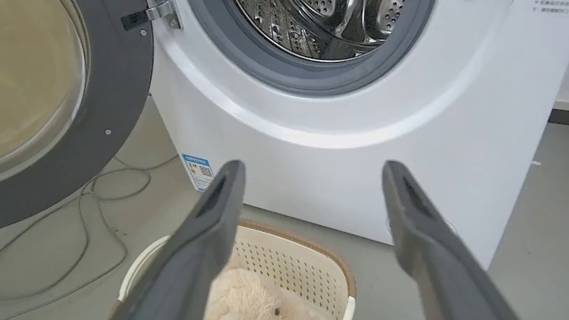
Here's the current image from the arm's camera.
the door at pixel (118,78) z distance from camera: 49.4 cm
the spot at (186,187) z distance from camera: 88.7 cm
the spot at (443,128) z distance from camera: 42.2 cm
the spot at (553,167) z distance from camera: 73.5 cm
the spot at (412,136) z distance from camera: 45.0 cm
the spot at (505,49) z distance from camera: 33.2 cm
